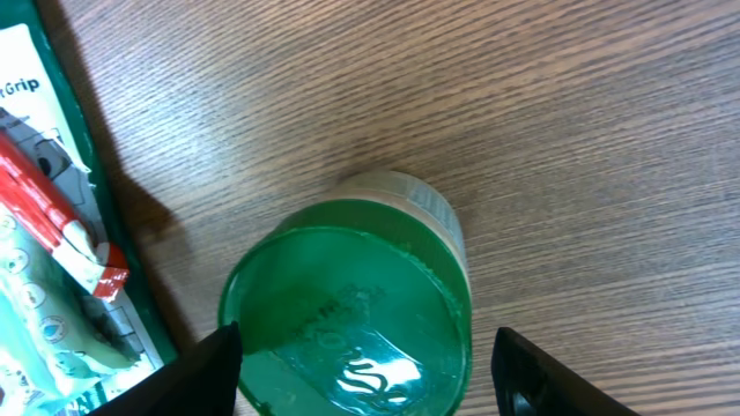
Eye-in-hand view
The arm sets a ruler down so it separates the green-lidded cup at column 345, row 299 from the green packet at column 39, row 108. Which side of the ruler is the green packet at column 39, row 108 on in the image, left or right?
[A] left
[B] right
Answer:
[A] left
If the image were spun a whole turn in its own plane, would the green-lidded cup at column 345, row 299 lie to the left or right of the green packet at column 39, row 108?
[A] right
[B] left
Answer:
[A] right
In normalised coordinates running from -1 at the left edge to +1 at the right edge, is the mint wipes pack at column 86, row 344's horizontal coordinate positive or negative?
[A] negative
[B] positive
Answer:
[A] negative
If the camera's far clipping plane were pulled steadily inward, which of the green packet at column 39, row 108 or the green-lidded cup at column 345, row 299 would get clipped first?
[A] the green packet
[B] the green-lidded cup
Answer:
[A] the green packet
